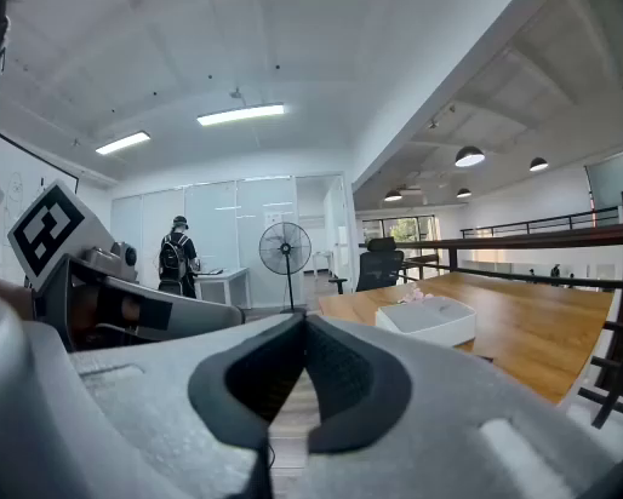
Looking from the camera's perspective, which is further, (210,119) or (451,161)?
(451,161)

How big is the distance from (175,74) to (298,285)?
4185mm

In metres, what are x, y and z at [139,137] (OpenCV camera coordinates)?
(-2.733, -1.685, 1.877)

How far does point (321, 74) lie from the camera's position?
216.4 cm

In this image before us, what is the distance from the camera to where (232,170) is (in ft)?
10.506

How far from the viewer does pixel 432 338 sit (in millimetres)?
444

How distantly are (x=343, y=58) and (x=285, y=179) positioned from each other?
2325 mm

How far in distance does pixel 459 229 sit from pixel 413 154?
3278mm

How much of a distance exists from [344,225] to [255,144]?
2.460 meters

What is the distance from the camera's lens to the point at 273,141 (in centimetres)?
324.6

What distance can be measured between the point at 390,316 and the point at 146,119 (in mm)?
4750

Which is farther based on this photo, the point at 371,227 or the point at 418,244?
the point at 371,227

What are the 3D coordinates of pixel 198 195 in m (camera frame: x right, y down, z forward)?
(-2.269, -1.029, 3.173)

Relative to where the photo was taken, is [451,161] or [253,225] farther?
[451,161]

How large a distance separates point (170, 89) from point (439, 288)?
169.45 inches

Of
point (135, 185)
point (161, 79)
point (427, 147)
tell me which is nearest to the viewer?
point (161, 79)

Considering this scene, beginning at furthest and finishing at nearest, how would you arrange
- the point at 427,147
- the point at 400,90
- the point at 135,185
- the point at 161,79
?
the point at 427,147
the point at 135,185
the point at 161,79
the point at 400,90

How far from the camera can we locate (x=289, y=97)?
255.2 centimetres

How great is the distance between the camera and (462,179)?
5263 millimetres

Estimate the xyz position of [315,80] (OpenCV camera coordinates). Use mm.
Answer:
(104, -2767, 2273)

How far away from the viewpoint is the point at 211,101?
7.654 ft

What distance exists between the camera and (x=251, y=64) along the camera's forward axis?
1853 mm

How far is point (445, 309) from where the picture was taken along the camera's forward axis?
0.520m
